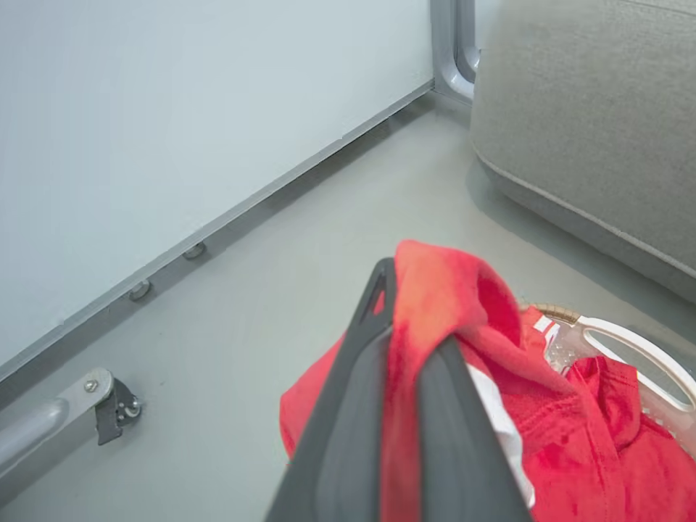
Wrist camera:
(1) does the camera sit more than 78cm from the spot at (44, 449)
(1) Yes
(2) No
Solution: (2)
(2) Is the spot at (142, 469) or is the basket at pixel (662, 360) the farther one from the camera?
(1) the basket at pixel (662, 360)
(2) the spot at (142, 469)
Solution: (2)
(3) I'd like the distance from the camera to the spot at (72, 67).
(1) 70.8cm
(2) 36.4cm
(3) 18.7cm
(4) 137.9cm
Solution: (2)
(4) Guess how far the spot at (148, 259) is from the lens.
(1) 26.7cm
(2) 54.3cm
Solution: (2)
